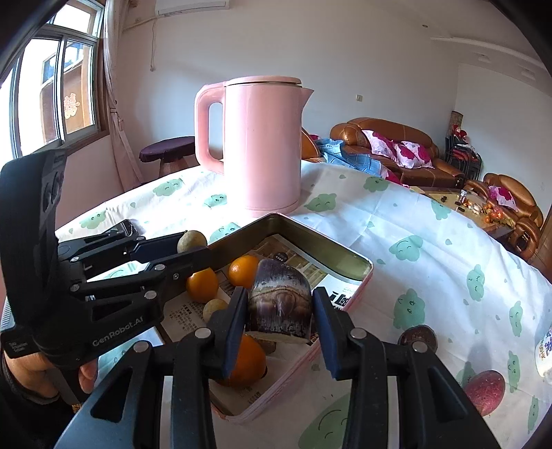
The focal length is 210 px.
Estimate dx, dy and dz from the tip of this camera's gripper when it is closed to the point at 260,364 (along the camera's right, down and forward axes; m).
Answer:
(-0.015, 0.058, 0.008)

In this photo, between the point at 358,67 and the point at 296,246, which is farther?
the point at 358,67

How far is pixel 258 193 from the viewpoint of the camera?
0.34 m

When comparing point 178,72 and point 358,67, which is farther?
point 358,67

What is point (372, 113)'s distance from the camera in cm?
237.8

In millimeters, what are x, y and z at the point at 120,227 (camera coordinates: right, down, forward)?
(-284, -19, 303)

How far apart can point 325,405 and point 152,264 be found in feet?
0.56

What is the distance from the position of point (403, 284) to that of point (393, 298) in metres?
0.03

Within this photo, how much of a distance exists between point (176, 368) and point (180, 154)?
1.99 metres

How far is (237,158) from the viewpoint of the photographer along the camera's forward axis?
31.6 centimetres

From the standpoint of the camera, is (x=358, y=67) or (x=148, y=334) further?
(x=358, y=67)

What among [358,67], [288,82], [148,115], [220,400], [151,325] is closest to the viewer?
[151,325]

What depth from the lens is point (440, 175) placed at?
215.3 cm

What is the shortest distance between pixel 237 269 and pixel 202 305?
0.06m

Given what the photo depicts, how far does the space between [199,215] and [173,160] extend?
1.68m

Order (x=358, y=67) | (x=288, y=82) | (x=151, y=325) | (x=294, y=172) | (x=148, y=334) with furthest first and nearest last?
(x=358, y=67) > (x=294, y=172) > (x=288, y=82) > (x=148, y=334) > (x=151, y=325)

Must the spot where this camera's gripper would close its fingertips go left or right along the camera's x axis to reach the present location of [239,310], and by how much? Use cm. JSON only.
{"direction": "left", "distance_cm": 1.9}

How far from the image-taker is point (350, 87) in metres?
2.12

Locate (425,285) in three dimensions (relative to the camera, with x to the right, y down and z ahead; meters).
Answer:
(0.202, 0.065, 0.236)

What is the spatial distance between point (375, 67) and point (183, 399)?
3338mm

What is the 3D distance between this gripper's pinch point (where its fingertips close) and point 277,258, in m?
0.14

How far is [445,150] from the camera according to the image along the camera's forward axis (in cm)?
280.0

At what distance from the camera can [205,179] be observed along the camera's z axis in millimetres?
436

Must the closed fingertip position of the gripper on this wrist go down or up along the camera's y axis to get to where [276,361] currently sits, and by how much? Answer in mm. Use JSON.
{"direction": "down", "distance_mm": 72}

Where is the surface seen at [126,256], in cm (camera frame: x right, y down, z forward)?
(-12.4, 1.5, 14.0)

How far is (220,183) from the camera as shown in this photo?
0.44 metres

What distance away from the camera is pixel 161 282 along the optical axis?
0.11 meters
